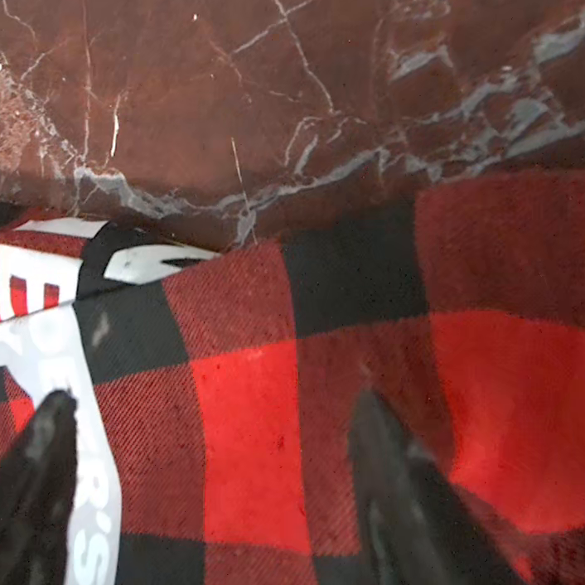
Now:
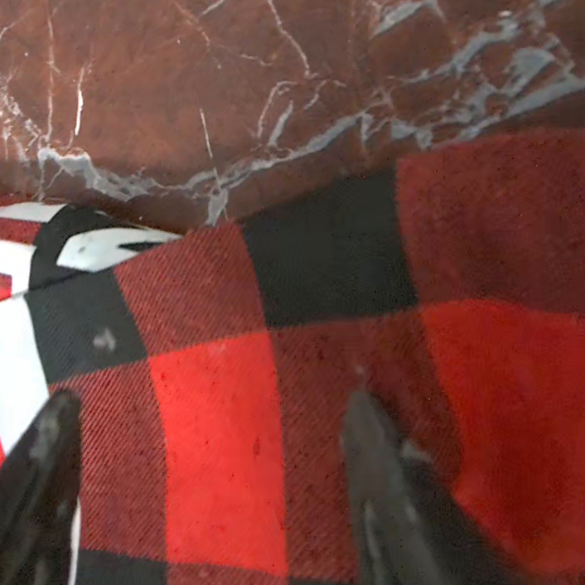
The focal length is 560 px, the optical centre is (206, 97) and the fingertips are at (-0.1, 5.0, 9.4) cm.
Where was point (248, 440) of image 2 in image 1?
[276, 434]
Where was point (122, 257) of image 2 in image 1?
[167, 271]
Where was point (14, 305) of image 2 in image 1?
[61, 313]
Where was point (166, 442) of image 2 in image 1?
[205, 437]
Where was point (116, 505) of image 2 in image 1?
[156, 493]
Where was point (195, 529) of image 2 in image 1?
[230, 513]
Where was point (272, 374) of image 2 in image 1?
[296, 376]
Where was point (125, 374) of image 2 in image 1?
[167, 375]
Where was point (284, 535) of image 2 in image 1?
[306, 519]
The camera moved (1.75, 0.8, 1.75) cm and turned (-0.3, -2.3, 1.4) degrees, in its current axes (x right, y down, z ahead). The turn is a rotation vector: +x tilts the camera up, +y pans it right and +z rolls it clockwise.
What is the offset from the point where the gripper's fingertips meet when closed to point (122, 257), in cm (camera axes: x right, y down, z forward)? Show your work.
In image 1: (167, 271)
Lens distortion: small
With the camera's turn undone = (167, 271) rotated by (0.3, 2.3, -1.4) degrees = (194, 268)
Shift in x = 194 - 122 = 72 px
Pixels from centre = 194 - 206 = -12 px
Depth = (focal length · move right - pixels from centre · move ahead) / shift = (560 · 1.75 - (-12) · 1.75) / 72 = (980 - (-21)) / 72 = 1001 / 72 = 13.9 cm
Right of the camera ≈ -2.1 cm
Down from the camera ≈ 3.7 cm
Offset = (right, down, depth) - fingertips = (-2.1, 3.7, 13.9) - (-0.1, 5.0, 9.4) = (-2.0, -1.3, 4.5) cm
Between the fingers? no
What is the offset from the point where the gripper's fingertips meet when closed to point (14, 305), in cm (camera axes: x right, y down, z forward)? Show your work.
In image 1: (61, 313)
Lens distortion: small
With the camera's turn undone = (61, 313) rotated by (0.3, 2.3, -1.4) degrees = (90, 311)
Shift in x = 90 - 14 = 76 px
Pixels from centre = 90 - 206 = -116 px
Depth = (focal length · move right - pixels from centre · move ahead) / shift = (560 · 1.75 - (-116) · 1.75) / 76 = (980 - (-203)) / 76 = 1183 / 76 = 15.6 cm
Right of the camera ≈ -5.3 cm
Down from the camera ≈ 5.4 cm
Offset = (right, down, depth) - fingertips = (-5.3, 5.4, 15.6) - (-0.1, 5.0, 9.4) = (-5.2, 0.4, 6.2) cm
Between the fingers? no
